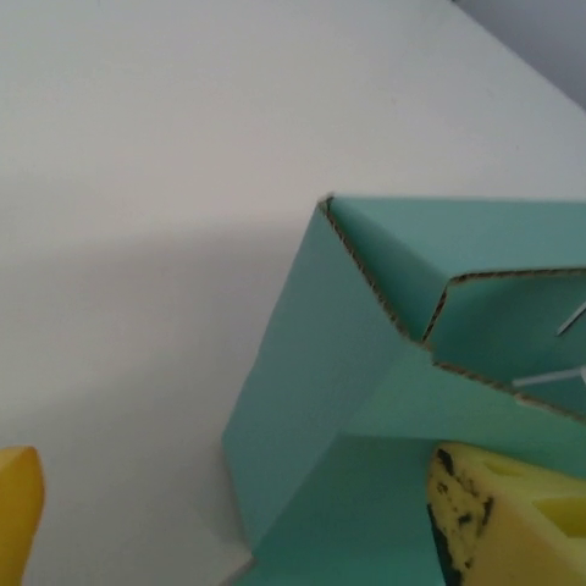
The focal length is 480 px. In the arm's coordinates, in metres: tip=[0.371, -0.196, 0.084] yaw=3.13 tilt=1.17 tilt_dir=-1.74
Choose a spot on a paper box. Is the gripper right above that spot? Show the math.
Paper box: at (330, 368)
Spot straight below the gripper: (156, 545)
Offset right in the picture ~ 0.013 m
Offset up in the picture ~ 0.016 m
Picture right, in the arm's axes = (cos(yaw), sin(yaw)) = (cos(3.13), sin(3.13)) = (-1.000, 0.012)
Picture up, in the arm's axes = (-sin(yaw), cos(yaw)) = (-0.012, -1.000)
Move = offset right * picture right + offset up * picture up = 0.013 * (-1.000, 0.012) + 0.016 * (-0.012, -1.000) = (-0.013, -0.016) m
Goal = tip + move = (0.371, -0.196) + (-0.013, -0.016) = (0.358, -0.212) m
Length of the move = sqrt((-0.013)**2 + (-0.016)**2) = 0.021 m
Lined up (within 0.02 m)? 0.021 >= 0.02, so no
